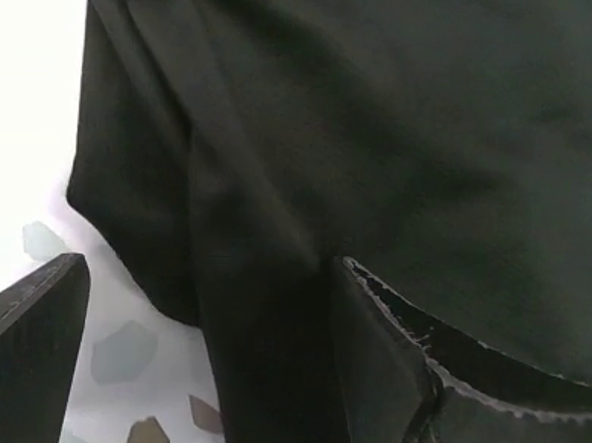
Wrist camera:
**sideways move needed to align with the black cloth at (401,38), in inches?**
right: 2.0

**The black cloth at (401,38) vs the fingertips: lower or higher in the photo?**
higher

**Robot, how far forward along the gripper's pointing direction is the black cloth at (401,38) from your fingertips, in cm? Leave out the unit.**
4.9

